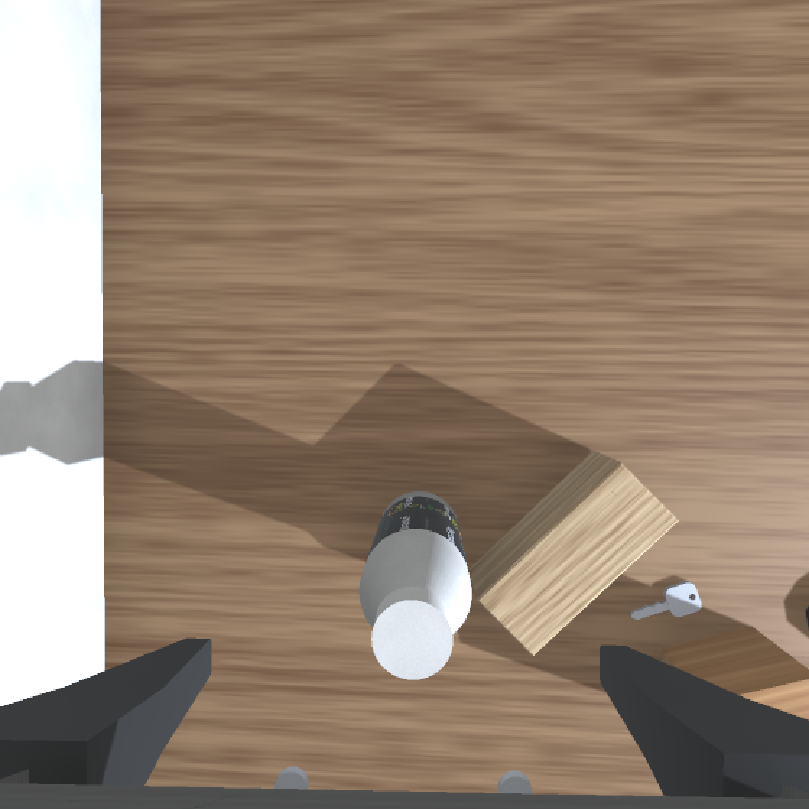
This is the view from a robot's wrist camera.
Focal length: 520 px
### What lateral offset separates the block near <568, 549> from the gripper's fingertips in inches?
right: 3.4 inches

### Robot, how far are your fingertips from the bottle in inches?
2.7 inches

### How far does the arm still need to advance before the fingertips are even with the block near <568, 549> in inches?
5.5 inches

### Please give the three-axis offset from the jaws to the point at <345, 750>. Use inches.
left: 1.6 inches, down: 6.3 inches, forward: 7.8 inches

### Based on this wrist cam shot, is the key left of where the TCP is now?
no

### sideways + vertical offset from gripper axis to the point at <419, 178>
Use inches.
right: 0.3 inches, up: 8.0 inches

### Approach-axis distance from fingertips to the point at <675, 627>, please. Use inches.
7.4 inches

### Based on this wrist cam shot, is the point at <675, 627> left of where the TCP is now?
no

